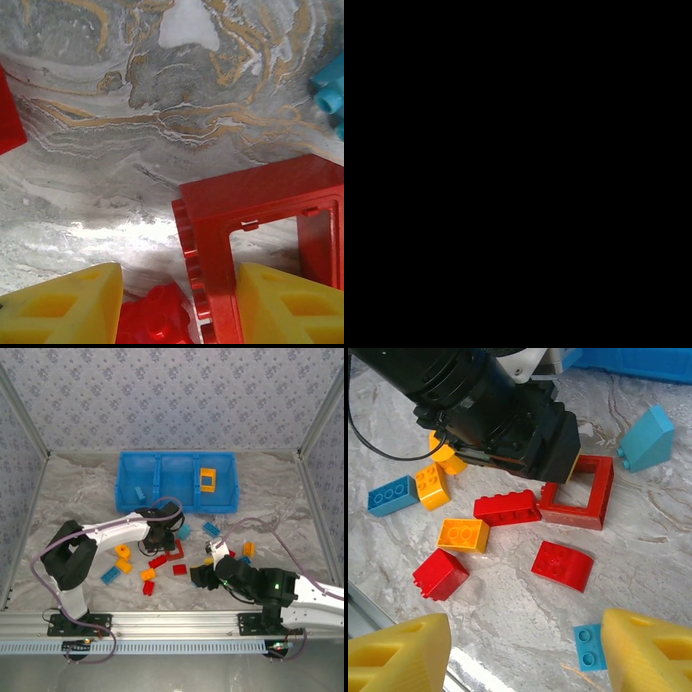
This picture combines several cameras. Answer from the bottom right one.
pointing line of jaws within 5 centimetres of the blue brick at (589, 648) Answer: Nope
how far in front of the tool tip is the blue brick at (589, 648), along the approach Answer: ~0.079 metres
